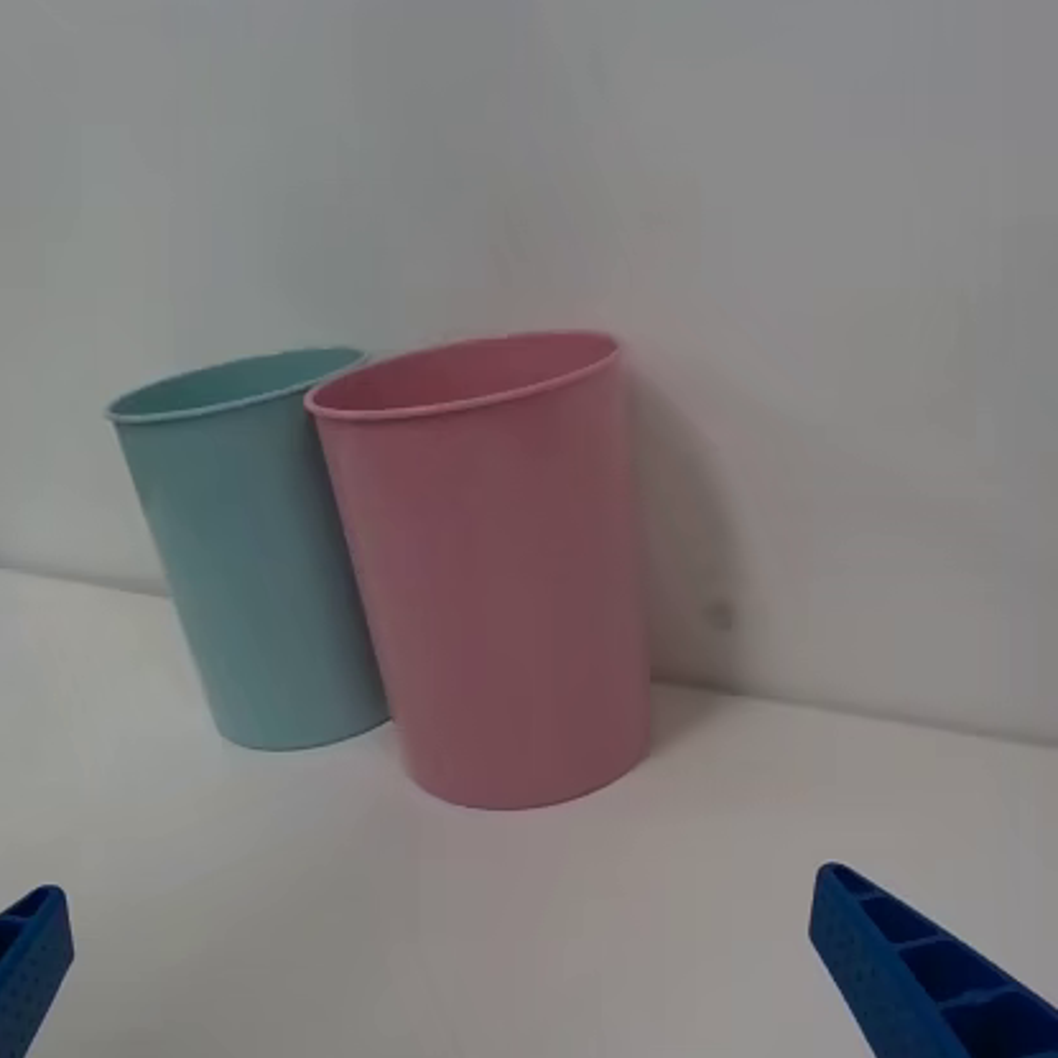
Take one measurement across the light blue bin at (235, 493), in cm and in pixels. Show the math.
Real size ≈ 26.1 cm
Edge pixels: (232, 363), (260, 747)
Apparent size = √((260 - 232)² + (747 - 363)²) = 385 px
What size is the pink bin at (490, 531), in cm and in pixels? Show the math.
Real size ≈ 26.7 cm
Edge pixels: (457, 342), (528, 806)
Apparent size = √((528 - 457)² + (806 - 342)²) = 469 px
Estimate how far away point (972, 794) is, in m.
0.48
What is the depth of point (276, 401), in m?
0.54
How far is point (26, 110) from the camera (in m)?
0.77
